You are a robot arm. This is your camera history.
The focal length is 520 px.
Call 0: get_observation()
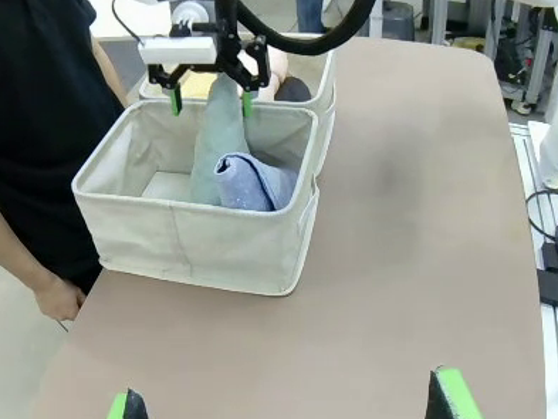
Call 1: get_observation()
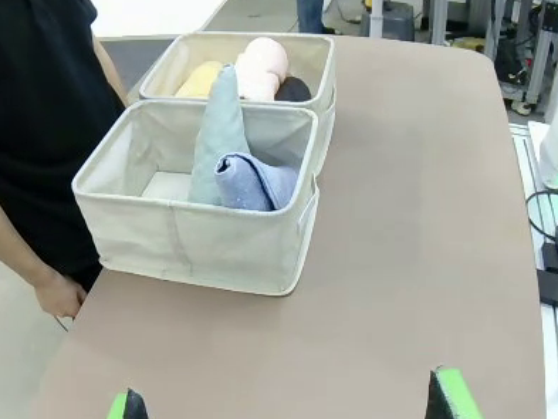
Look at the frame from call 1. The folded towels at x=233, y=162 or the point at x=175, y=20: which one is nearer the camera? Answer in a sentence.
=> The folded towels at x=233, y=162 are closest.
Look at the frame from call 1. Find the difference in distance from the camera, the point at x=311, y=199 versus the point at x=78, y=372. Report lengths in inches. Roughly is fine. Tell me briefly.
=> 5 inches behind.
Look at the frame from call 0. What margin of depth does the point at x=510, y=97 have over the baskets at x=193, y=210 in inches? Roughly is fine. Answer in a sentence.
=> It's 76 inches farther away.
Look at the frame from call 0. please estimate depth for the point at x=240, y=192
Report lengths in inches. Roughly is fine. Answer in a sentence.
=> The camera is 22 inches from the point at x=240, y=192.
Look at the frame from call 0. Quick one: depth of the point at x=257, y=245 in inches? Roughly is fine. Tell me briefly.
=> Estimated at 23 inches.
